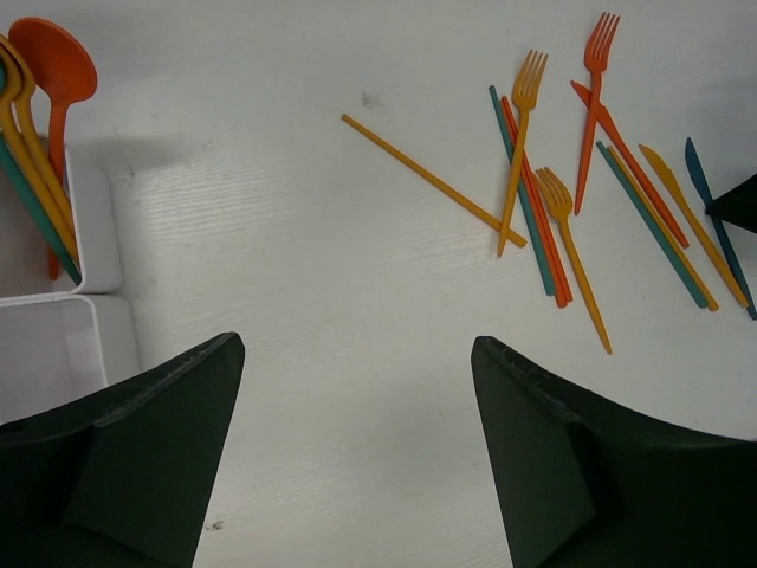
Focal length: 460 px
Operator: How far should I advance the hand so its fingertips are level with the white compartment box near (104,237) (inches)? Leave out the unit.
Robot: 5.7
Operator: How far must I translate sideways so my jaws align with the lone orange stick near (432,178) (inches)? Leave out the unit. Positive means left.
Robot: -2.1
Operator: How far are the tips of the gripper jaws from the red fork near (591,107) (inches)? Leave out the unit.
Robot: 14.7
Operator: In the direction the gripper is pointing, how far off is the orange spoon near (53,65) (inches)? Leave out the unit.
Robot: 6.2
